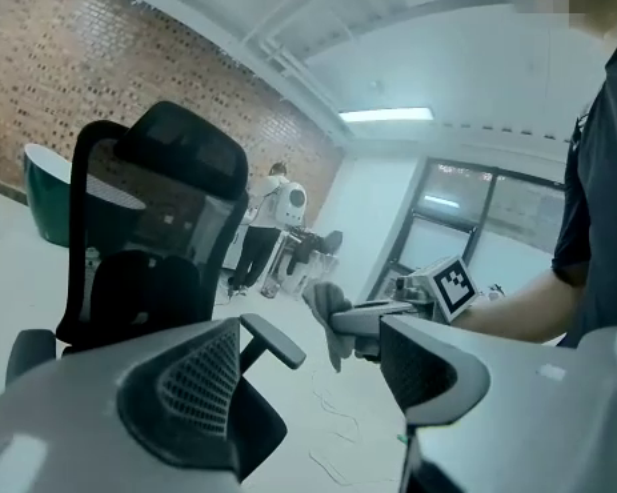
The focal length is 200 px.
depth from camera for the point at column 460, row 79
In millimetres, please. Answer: I'd estimate 1263mm.
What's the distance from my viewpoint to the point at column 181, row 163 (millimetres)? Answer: Its depth is about 439mm.
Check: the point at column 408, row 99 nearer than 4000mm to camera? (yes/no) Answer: yes
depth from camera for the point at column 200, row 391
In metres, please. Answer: Maybe 0.076m.
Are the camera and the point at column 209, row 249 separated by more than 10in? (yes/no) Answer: yes
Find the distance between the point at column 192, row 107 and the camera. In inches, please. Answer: That's 67.5in.
